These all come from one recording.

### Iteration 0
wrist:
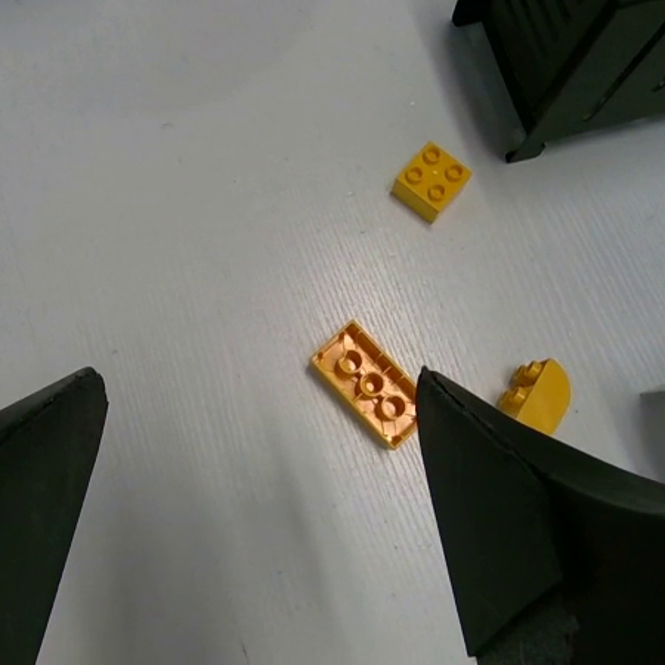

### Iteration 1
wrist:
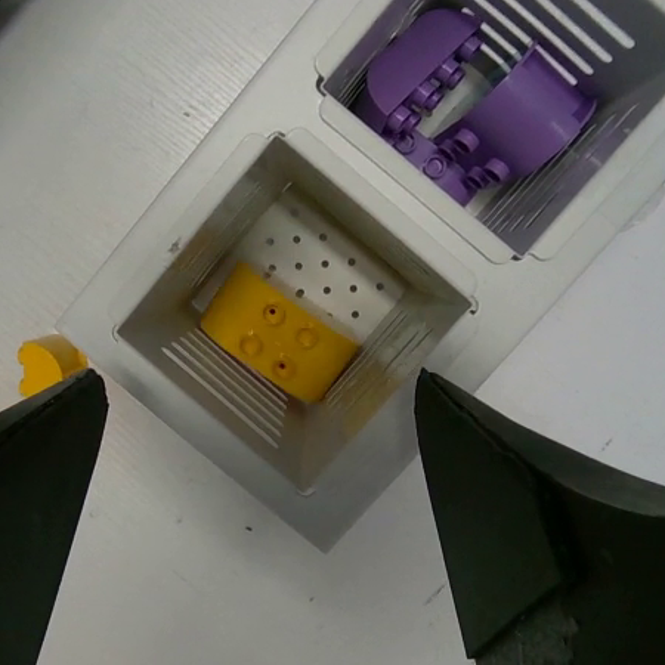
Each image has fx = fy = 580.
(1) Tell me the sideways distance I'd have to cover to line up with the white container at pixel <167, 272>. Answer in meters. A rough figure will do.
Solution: left by 0.03
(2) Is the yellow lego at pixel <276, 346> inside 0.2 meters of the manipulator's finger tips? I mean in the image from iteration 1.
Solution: yes
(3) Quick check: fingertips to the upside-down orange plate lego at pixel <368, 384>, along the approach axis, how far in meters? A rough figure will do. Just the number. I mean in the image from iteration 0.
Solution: 0.09
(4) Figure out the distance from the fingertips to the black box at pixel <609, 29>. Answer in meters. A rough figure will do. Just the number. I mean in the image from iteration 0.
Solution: 0.22
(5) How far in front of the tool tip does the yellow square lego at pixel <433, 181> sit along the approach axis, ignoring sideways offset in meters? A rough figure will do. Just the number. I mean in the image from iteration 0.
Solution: 0.19
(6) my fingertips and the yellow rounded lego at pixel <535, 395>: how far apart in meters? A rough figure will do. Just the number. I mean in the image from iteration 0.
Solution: 0.19
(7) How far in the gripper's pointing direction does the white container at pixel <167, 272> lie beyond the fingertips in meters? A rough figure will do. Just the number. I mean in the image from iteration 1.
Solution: 0.04
